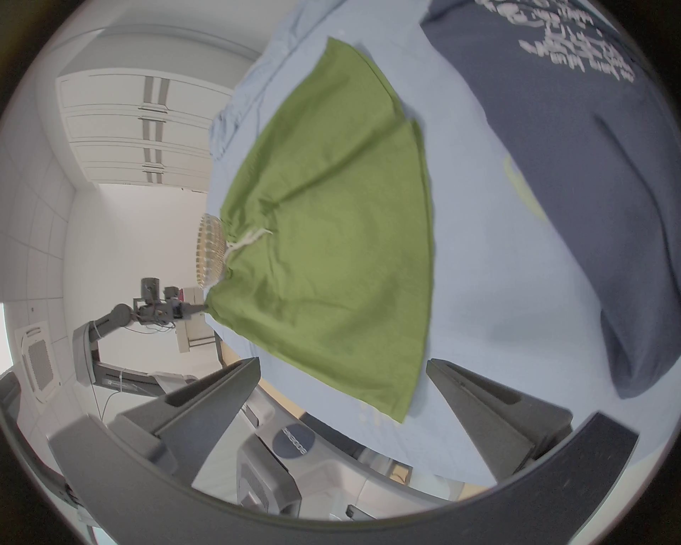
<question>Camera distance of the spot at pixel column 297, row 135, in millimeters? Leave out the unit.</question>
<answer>245</answer>
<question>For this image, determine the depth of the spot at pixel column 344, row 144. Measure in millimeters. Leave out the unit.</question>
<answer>164</answer>
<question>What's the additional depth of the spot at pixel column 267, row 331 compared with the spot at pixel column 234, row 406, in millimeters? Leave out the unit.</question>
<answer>234</answer>
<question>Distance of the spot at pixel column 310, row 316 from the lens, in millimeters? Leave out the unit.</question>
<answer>217</answer>
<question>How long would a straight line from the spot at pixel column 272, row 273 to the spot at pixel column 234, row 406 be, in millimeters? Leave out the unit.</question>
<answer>240</answer>
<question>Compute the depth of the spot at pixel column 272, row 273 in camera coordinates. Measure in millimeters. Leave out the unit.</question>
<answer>287</answer>
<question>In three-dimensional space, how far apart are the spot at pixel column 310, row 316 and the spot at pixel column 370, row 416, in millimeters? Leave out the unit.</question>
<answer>131</answer>
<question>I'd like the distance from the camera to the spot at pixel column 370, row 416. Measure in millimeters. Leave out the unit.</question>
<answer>160</answer>
